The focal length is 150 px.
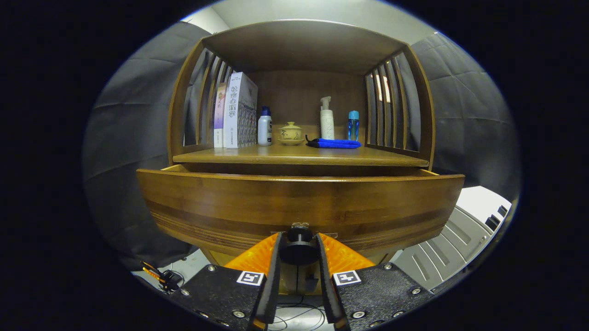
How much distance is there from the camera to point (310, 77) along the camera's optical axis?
0.483 m

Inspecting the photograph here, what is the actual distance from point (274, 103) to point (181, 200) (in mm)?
503

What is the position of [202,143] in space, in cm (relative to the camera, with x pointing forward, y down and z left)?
(32.8, -8.5, 25.0)

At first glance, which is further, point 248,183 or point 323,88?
point 323,88

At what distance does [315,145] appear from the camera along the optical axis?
0.396 m

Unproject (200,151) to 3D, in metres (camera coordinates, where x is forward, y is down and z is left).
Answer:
(0.301, -0.055, 0.232)

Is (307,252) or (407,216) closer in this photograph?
(307,252)

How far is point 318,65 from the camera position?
43.2 cm

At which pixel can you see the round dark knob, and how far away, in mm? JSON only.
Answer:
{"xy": [299, 248], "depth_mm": 114}

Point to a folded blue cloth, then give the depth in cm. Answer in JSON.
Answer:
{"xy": [335, 144], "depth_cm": 38.9}

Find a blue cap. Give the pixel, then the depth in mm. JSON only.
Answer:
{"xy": [266, 111], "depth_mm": 405}

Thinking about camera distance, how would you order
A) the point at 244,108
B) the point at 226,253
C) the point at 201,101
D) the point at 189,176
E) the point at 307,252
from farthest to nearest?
the point at 244,108 > the point at 201,101 > the point at 226,253 > the point at 189,176 > the point at 307,252

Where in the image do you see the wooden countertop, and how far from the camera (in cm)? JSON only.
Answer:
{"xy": [368, 161], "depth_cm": 22.8}

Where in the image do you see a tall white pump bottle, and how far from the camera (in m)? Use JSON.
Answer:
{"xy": [326, 119], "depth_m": 0.453}

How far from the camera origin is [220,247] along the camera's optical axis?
0.517 ft

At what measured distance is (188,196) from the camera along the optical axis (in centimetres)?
14.3

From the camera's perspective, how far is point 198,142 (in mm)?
311

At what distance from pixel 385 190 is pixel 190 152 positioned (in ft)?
1.215

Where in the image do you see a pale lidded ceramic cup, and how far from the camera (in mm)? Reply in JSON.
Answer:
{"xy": [290, 133], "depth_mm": 427}

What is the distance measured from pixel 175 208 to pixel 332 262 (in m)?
0.201

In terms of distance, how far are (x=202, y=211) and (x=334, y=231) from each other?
0.156 meters

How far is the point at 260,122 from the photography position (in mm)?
402

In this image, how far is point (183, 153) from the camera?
254mm
